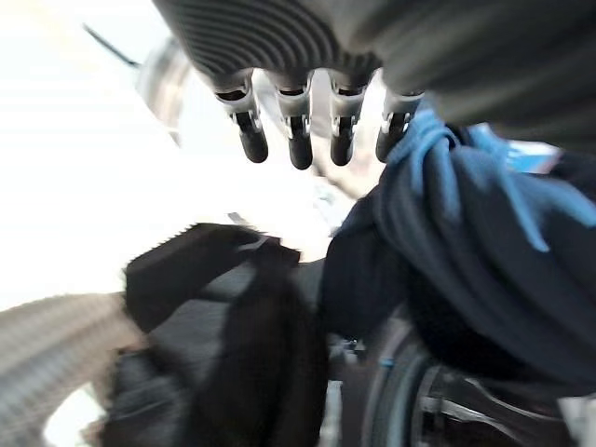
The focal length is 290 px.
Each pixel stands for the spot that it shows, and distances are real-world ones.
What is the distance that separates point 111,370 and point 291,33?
0.204 metres

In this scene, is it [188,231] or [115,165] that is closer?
[188,231]

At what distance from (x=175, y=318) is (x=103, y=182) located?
0.136 m

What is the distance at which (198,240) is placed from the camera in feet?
0.646

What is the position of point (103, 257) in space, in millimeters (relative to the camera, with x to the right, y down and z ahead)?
(-143, 12, 209)

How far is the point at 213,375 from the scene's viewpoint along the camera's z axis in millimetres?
170

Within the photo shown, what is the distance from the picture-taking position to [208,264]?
0.646 ft

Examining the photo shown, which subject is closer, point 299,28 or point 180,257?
point 299,28

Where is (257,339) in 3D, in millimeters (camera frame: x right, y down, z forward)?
(-29, 63, 183)

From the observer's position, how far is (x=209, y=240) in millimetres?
199

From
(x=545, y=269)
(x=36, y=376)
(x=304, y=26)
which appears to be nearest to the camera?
(x=304, y=26)

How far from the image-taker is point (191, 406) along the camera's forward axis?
0.537 feet

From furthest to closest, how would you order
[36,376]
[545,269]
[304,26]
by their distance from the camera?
[36,376] → [545,269] → [304,26]

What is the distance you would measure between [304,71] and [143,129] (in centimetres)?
25.1

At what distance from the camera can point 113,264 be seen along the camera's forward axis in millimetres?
211

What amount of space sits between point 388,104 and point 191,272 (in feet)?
0.501

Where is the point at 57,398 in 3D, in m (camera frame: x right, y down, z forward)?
(-0.127, 0.081, 0.149)

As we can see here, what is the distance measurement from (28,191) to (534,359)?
294 mm

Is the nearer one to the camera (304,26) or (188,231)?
(304,26)

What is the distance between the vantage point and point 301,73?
0.083 meters

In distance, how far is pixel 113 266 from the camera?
0.690 ft

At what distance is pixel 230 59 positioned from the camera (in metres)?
0.077

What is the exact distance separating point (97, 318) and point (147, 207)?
10.9 centimetres
